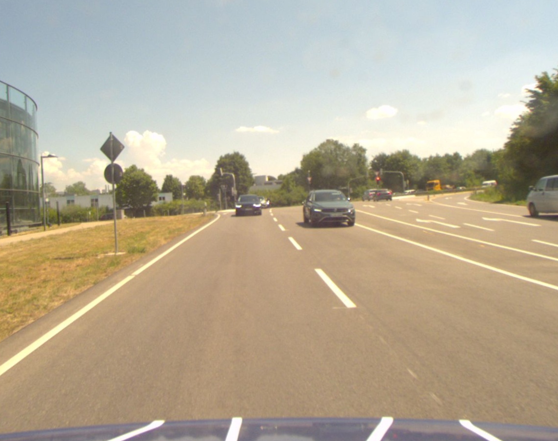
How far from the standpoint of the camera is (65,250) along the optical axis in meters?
14.4

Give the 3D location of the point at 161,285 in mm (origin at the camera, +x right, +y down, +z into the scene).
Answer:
(-2252, 1198, 8149)

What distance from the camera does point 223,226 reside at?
21.8m

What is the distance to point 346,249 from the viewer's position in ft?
40.6

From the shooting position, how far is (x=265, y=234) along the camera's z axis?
16.8 m

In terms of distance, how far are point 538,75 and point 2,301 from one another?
4154 cm

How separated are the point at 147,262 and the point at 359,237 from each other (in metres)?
7.20

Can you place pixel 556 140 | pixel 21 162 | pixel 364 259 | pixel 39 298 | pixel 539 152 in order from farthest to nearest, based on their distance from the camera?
pixel 539 152 → pixel 556 140 → pixel 21 162 → pixel 364 259 → pixel 39 298

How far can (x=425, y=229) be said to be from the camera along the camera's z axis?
1685cm

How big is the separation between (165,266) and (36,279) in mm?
2851

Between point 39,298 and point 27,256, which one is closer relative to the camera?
point 39,298

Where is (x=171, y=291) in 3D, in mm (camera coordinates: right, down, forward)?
(-1926, 1225, 7653)

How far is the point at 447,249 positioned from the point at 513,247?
1.64 m

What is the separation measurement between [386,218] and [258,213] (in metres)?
11.1

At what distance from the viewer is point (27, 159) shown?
89.5 feet

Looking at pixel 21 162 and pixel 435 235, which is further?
pixel 21 162

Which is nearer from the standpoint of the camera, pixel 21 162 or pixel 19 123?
pixel 19 123

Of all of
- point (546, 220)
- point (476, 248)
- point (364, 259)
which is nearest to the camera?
point (364, 259)

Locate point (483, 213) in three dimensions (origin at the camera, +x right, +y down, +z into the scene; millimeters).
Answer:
(10032, -396, 23501)

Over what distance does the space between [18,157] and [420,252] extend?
25.0m

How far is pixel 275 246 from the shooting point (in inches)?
529

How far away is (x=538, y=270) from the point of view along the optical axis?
895 centimetres

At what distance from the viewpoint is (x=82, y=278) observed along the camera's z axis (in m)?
9.28
